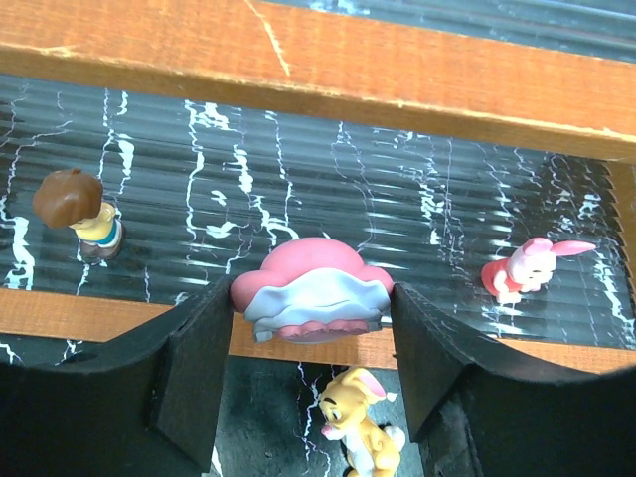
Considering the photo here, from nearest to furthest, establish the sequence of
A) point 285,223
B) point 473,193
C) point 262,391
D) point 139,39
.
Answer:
point 139,39 < point 262,391 < point 285,223 < point 473,193

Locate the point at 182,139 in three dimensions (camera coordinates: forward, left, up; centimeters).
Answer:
(24.2, 8.6, 6.4)

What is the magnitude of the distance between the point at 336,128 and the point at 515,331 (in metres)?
0.17

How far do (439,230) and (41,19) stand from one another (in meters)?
0.22

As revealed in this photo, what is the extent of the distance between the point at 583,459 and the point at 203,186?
220 mm

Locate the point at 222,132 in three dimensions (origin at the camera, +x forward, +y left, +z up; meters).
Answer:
(0.247, 0.062, 0.070)

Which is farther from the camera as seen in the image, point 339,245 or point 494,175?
point 494,175

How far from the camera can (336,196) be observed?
9.49 inches

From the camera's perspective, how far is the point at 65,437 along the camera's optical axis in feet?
0.17

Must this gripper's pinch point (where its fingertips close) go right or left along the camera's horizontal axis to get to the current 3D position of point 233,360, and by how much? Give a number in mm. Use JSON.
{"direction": "left", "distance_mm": 43}

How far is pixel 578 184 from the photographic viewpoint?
0.872 feet

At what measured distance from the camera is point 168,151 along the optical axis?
0.779ft

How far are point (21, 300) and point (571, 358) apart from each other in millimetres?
276

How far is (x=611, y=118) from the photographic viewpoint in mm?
79

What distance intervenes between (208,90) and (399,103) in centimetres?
3.7

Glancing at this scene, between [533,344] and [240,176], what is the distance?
190 millimetres

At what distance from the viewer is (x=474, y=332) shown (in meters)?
0.10

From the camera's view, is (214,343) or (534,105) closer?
(534,105)

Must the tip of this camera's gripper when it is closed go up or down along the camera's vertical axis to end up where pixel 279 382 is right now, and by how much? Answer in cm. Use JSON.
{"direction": "down", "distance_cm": 5.4}

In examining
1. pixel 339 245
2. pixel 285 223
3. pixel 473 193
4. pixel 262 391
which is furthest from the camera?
pixel 473 193

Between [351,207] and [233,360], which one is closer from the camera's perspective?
[233,360]

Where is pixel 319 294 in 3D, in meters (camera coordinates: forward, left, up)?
(0.120, 0.000, -0.016)

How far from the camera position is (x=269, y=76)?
2.85 inches

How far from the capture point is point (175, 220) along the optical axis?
22.4 centimetres

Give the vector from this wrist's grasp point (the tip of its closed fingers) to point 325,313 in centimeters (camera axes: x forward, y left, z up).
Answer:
(-2.8, -0.4, -0.3)

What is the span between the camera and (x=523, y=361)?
0.08 m

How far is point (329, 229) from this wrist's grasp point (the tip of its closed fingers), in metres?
0.09
